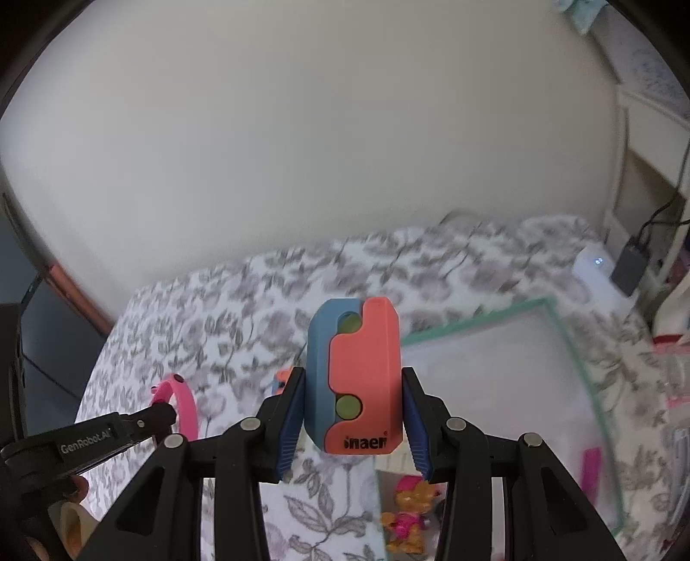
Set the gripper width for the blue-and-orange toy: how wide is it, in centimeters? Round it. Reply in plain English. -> To grasp the blue-and-orange toy, the gripper must open about 4 centimeters.
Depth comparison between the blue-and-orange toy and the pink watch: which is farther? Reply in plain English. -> Between the blue-and-orange toy and the pink watch, the one lying at greater depth is the pink watch.
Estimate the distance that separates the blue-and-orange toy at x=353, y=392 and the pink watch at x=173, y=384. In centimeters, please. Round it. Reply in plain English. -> In the real scene, the blue-and-orange toy at x=353, y=392 and the pink watch at x=173, y=384 are separated by 13 centimeters, point to point.
